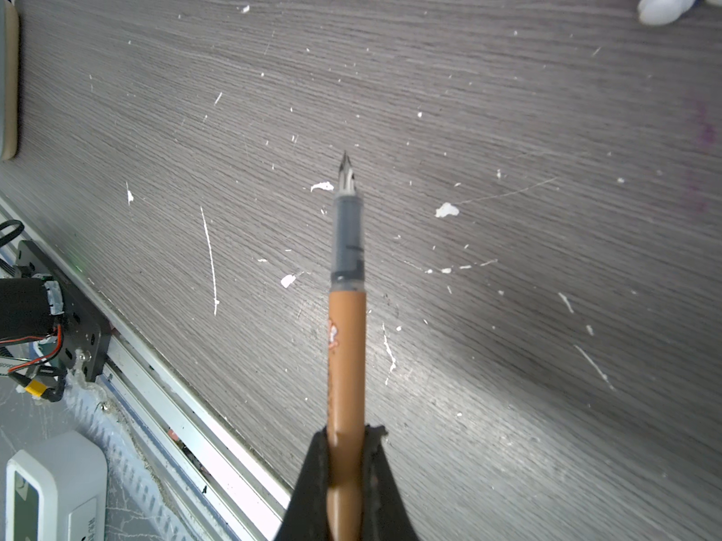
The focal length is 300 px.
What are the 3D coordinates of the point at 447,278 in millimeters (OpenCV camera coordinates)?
(44, 4, 157)

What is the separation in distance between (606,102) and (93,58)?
0.42 metres

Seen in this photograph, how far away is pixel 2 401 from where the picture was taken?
0.39 meters

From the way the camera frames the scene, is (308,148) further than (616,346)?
Yes

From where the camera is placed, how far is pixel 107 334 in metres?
0.28

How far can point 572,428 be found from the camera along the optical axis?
13.7 centimetres

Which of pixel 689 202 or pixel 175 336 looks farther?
pixel 175 336

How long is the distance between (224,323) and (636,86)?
0.26 meters

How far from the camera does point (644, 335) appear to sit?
12.7cm

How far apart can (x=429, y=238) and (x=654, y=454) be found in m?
0.12

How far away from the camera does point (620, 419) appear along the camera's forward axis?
0.427 feet

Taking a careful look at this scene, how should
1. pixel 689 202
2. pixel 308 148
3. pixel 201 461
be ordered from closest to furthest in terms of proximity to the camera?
1. pixel 689 202
2. pixel 308 148
3. pixel 201 461

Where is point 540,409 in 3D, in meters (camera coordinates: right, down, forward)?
(0.081, 0.059, 0.141)

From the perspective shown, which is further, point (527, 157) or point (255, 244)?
point (255, 244)

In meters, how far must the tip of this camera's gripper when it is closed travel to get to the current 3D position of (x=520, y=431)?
0.10

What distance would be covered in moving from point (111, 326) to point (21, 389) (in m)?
0.17

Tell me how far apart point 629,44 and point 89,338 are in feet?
1.39

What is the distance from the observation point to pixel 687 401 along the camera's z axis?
4.81 inches

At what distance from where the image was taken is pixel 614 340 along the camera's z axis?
0.13m

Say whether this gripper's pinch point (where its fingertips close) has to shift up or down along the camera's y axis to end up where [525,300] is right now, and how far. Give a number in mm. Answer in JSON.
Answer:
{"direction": "up", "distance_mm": 38}

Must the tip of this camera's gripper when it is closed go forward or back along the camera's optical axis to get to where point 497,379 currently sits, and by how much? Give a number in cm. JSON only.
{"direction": "forward", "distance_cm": 5.5}

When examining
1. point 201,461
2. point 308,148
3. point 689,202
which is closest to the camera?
point 689,202

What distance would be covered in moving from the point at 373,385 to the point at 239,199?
14.9 centimetres

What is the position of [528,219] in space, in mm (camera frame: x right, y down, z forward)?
(75, -22, 142)

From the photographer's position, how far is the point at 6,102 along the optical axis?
340 millimetres

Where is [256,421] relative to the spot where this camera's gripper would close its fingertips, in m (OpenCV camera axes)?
(-0.068, 0.049, 0.117)

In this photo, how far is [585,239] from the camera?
13.4 cm
